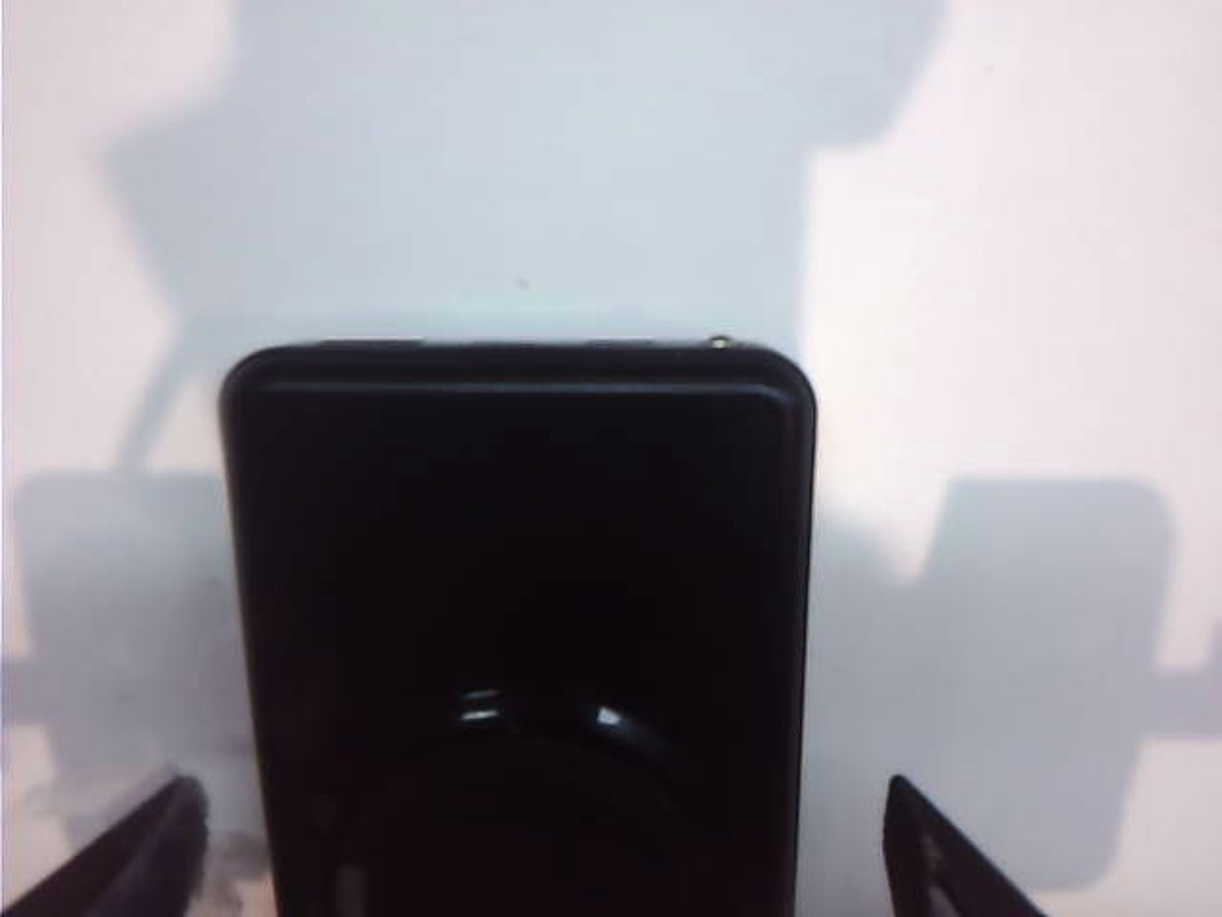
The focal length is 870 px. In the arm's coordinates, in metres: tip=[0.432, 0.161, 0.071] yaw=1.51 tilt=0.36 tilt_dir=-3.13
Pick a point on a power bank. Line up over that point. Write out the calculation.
Power bank: pixel (516, 591)
Where the gripper would land: (553, 741)
Gap right in the picture ≈ -0.005 m
Gap up in the picture ≈ 0.019 m
Picture right, in the arm's axes = (cos(yaw), sin(yaw)) = (cos(1.51), sin(1.51)) = (0.061, 0.998)
Picture up, in the arm's axes = (-sin(yaw), cos(yaw)) = (-0.998, 0.061)
Move = gap right × picture right + gap up × picture up = -0.005 × (0.061, 0.998) + 0.019 × (-0.998, 0.061) = (-0.019, -0.004) m
Goal = tip + move = (0.432, 0.161) + (-0.019, -0.004) = (0.413, 0.157) m
Length of the move = √((-0.019)² + (-0.004)²) = 0.019 m
Lined up already (within 0.02 m)? 0.019 < 0.02, so yes
